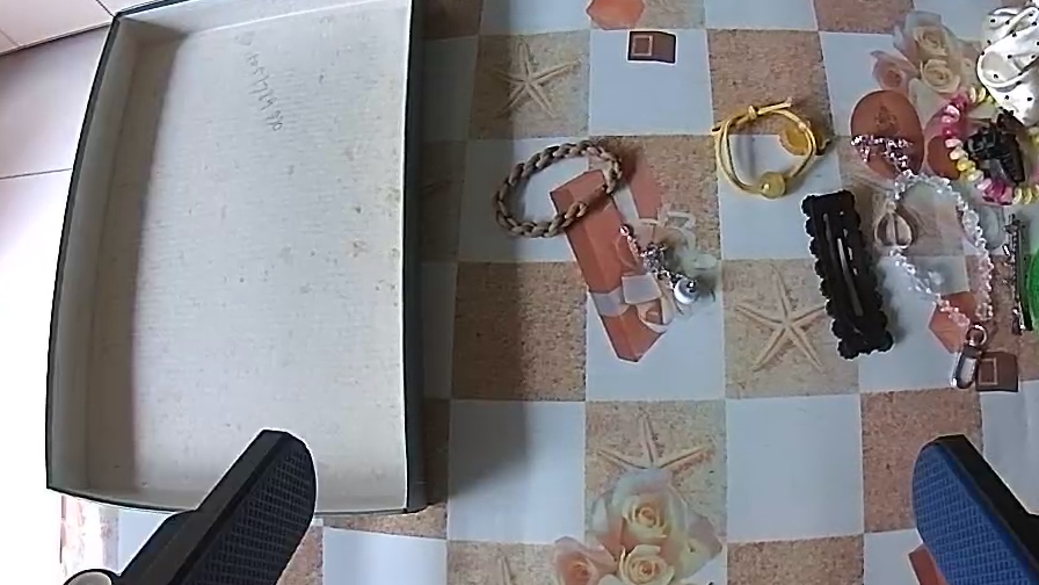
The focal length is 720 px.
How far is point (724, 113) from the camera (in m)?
0.36
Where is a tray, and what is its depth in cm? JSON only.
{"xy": [238, 237], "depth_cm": 34.3}
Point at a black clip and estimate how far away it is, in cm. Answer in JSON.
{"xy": [843, 262], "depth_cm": 33.0}
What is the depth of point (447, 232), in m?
0.35
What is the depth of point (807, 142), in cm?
35.1
